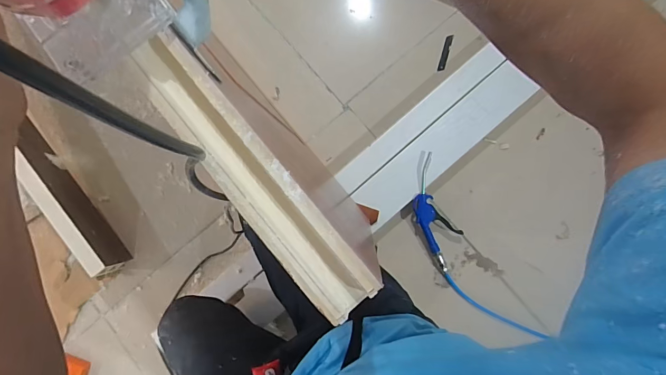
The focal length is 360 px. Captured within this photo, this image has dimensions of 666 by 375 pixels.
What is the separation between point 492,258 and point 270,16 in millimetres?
895

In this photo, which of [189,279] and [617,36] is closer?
[617,36]

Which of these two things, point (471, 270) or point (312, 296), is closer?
point (312, 296)

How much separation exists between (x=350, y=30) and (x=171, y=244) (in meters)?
0.762

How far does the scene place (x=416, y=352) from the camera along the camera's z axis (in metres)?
0.421

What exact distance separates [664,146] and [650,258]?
0.082 meters

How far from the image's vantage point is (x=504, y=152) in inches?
35.40

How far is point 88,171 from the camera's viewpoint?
966 millimetres

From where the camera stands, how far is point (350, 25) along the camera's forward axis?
1015mm

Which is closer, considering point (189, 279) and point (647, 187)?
point (647, 187)

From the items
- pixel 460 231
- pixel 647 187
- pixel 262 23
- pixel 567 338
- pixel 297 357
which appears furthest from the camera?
pixel 262 23

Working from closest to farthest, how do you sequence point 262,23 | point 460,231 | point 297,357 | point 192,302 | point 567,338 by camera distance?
point 567,338
point 297,357
point 192,302
point 460,231
point 262,23

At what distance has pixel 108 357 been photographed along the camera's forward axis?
0.913 metres

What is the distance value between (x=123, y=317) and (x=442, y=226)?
2.750 ft

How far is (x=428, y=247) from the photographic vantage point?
0.862 m

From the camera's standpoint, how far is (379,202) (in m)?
0.855

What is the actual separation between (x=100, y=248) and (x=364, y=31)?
877 millimetres

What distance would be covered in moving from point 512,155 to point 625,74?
0.714m

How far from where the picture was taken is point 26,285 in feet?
0.654

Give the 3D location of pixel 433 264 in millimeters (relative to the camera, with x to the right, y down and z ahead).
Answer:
(241, 186, 860)

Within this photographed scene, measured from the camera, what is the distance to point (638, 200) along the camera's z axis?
21.4cm

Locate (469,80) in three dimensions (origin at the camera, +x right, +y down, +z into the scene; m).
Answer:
(0.339, -0.267, 0.888)

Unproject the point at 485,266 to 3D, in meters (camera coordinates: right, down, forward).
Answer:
(0.369, 0.191, 0.868)
